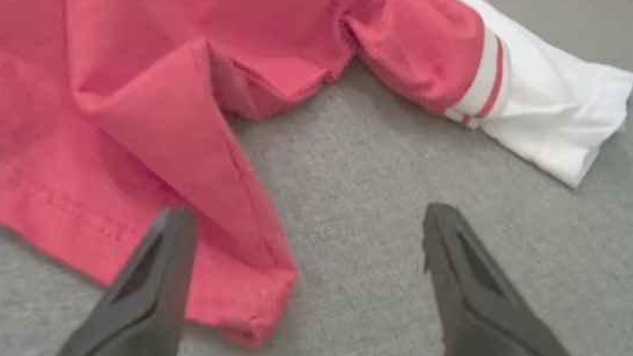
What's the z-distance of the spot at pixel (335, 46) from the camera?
23 cm

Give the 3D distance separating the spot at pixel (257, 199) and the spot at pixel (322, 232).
3 cm

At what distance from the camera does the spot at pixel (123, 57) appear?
17 cm

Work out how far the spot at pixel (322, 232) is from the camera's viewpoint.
17 cm

